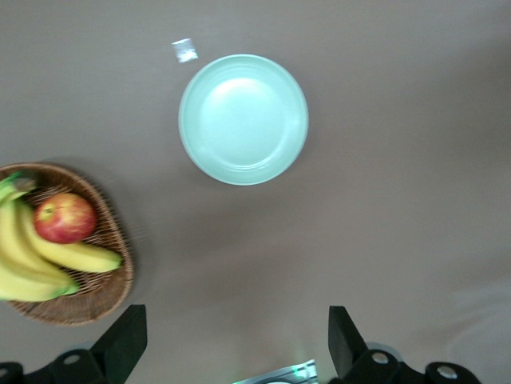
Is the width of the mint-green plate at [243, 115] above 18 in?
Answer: no
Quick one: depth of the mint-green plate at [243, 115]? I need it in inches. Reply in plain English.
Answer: The camera is separated from the mint-green plate at [243, 115] by 19.5 in.
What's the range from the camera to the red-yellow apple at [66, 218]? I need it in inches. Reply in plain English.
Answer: The distance between the lens and the red-yellow apple at [66, 218] is 17.0 in.
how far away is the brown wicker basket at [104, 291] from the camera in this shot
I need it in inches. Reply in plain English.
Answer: The camera sees the brown wicker basket at [104, 291] at a depth of 20.8 in.
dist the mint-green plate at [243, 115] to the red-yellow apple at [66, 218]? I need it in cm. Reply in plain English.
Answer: A straight line from the mint-green plate at [243, 115] to the red-yellow apple at [66, 218] would be 30.0 cm long.
